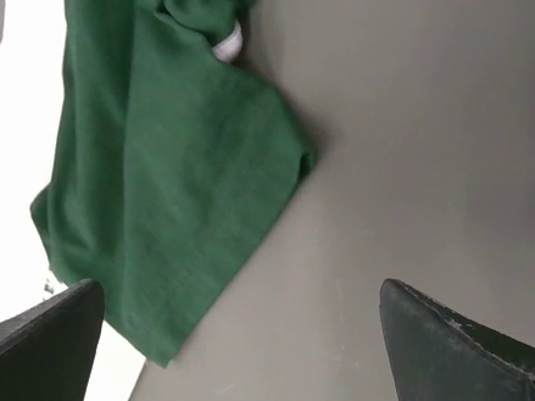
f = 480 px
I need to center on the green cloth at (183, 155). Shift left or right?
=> left
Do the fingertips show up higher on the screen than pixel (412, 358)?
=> yes
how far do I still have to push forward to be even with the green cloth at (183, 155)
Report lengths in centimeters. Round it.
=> 11
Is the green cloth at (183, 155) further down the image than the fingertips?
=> no
